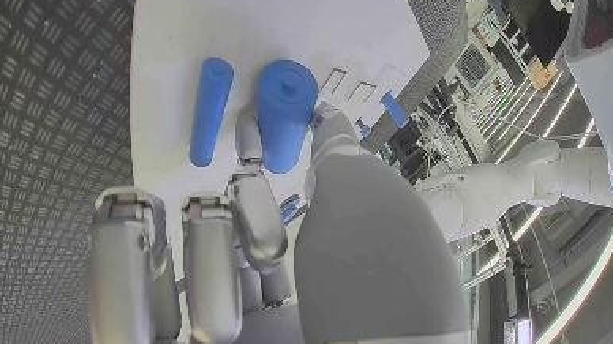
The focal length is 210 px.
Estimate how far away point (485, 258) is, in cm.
188.3
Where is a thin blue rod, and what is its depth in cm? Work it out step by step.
Location: (210, 109)
Edge pixels: (201, 165), (219, 59)
Size in pixels = √((219 − 201)² + (165 − 59)²) = 108 px
Actual size ≈ 4.7 cm
Depth = focal length × actual size / size in pixels = 210 × 4.7 / 108 = 9.1 cm
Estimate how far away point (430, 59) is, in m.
0.32
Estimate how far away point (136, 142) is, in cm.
8.8
